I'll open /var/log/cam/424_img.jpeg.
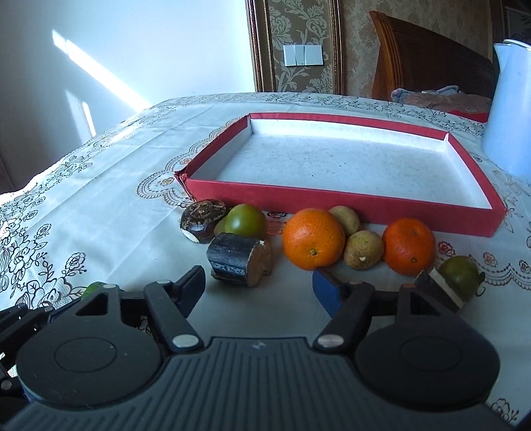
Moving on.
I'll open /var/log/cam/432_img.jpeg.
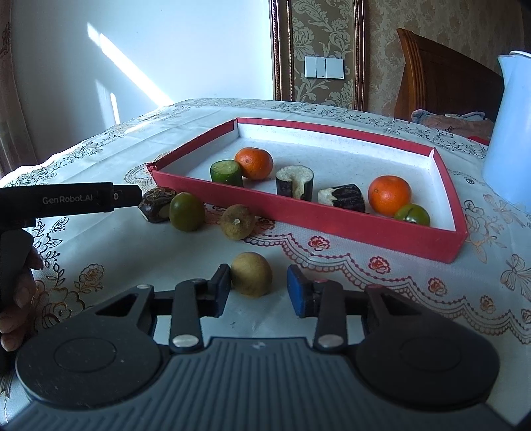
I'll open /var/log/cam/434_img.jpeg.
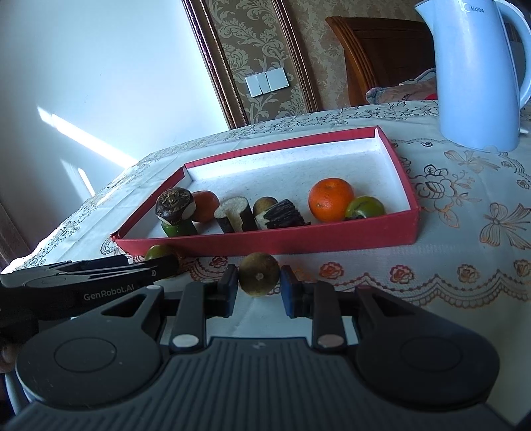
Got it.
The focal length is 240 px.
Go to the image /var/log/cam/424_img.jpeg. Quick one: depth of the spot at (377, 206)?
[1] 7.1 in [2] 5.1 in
1
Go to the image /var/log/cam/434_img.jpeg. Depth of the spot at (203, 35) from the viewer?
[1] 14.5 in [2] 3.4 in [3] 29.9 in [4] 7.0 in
3
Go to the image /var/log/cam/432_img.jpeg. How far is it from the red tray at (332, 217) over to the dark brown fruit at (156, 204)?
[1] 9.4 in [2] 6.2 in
2
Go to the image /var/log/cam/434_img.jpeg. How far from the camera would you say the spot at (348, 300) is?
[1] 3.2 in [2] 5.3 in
1
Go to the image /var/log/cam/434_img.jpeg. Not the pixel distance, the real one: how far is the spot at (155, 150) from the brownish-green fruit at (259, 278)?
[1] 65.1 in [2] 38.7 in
2
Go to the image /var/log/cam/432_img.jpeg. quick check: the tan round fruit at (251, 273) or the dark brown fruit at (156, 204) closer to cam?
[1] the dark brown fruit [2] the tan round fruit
2
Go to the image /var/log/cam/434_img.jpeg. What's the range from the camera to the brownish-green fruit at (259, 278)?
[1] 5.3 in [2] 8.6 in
1
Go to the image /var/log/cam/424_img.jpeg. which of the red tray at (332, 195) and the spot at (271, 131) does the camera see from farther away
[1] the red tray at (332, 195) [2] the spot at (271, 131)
2
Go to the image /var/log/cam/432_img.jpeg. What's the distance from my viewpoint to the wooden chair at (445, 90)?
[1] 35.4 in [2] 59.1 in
1
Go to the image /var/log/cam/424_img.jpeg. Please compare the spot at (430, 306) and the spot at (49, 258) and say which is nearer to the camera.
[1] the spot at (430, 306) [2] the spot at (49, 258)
1
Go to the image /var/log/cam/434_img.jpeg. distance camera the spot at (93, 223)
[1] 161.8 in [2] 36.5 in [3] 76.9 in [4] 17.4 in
4
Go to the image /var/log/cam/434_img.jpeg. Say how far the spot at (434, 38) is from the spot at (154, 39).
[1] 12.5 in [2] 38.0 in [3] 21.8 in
2
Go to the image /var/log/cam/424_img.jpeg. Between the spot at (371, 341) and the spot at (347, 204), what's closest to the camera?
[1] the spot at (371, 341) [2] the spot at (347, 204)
1
